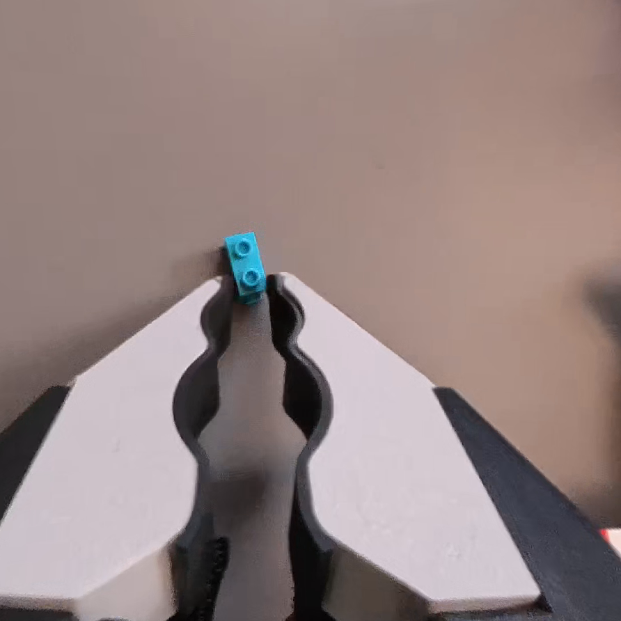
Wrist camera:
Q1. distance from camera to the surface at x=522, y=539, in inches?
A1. 2.9 inches

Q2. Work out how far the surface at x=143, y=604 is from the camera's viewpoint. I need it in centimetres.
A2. 6.5 centimetres

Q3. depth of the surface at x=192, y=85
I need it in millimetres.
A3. 161 millimetres

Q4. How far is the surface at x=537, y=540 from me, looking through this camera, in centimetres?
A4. 7.4 centimetres

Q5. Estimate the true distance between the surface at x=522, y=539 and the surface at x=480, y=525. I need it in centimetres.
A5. 0.5 centimetres

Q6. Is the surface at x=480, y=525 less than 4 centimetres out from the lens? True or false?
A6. false

